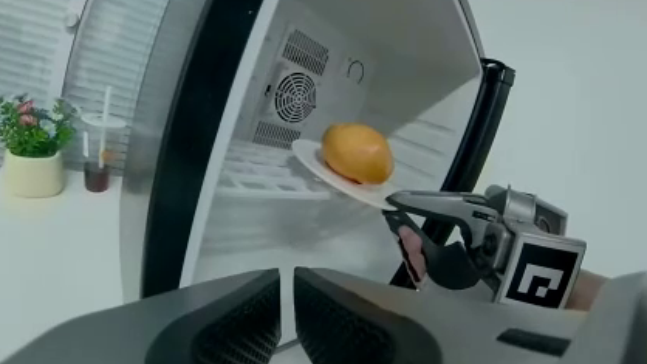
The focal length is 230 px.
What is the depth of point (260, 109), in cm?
34.7
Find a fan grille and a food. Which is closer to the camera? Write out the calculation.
Fan grille: at (297, 90), depth ≈ 36.9 cm
Food: at (356, 151), depth ≈ 25.0 cm
Depths: 25.0 < 36.9
Closer: food
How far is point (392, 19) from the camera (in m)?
0.27
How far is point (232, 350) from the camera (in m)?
0.07
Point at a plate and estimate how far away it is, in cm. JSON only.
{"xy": [301, 149], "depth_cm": 28.1}
